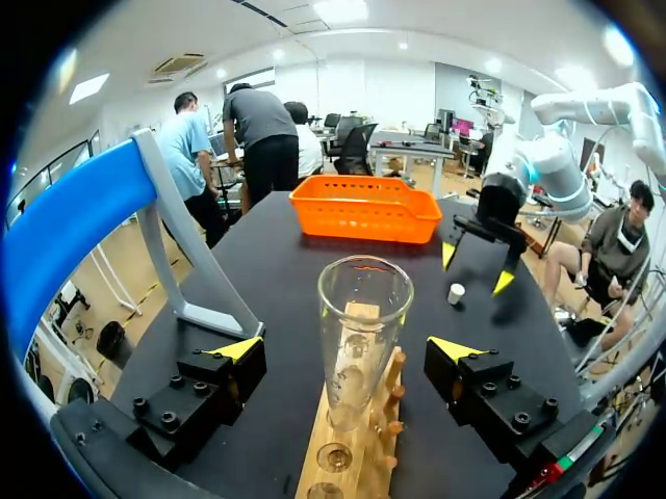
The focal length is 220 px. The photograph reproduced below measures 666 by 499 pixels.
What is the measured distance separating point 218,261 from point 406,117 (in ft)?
17.01

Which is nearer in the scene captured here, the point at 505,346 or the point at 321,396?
the point at 321,396

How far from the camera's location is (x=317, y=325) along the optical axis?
0.28 meters

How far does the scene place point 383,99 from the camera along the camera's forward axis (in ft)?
12.79

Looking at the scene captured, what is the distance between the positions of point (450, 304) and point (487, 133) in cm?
445.0

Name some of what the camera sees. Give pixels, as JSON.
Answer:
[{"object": "glass test tube", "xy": [362, 312]}]

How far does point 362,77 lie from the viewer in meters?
3.61

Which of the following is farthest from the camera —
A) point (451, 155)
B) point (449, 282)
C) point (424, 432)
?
point (451, 155)

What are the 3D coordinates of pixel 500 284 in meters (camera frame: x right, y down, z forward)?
(0.210, 0.033, 0.243)

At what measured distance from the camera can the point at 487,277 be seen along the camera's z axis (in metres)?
0.34

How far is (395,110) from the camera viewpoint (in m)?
4.03

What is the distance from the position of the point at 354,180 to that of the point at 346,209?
0.487 feet

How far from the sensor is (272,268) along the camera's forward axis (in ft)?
1.23

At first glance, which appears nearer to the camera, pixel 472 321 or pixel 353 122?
pixel 472 321

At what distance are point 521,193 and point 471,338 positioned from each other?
0.23 m

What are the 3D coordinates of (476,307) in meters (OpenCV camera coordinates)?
(0.204, 0.073, 0.292)

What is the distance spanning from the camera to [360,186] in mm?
507

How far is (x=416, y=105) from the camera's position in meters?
3.88
